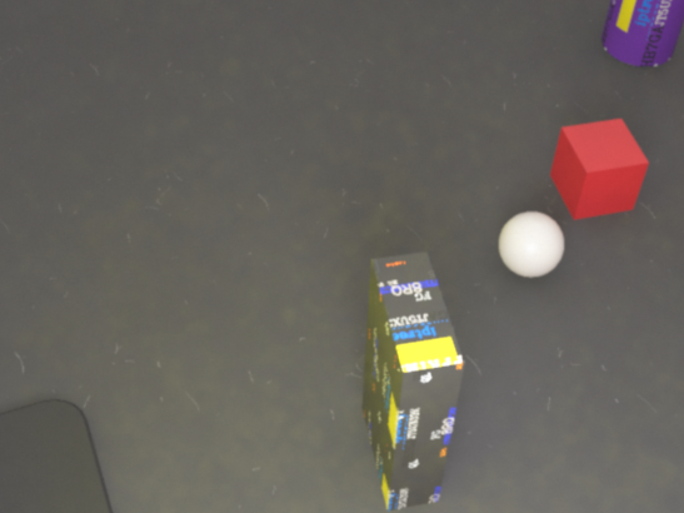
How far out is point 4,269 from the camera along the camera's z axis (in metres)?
0.800

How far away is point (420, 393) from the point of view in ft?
1.854

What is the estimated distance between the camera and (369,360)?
0.657 meters

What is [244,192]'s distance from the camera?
0.860 meters

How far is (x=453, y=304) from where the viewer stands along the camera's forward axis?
0.784 metres

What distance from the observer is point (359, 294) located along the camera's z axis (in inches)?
31.08

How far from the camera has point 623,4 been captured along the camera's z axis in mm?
946

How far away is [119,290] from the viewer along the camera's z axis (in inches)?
31.03
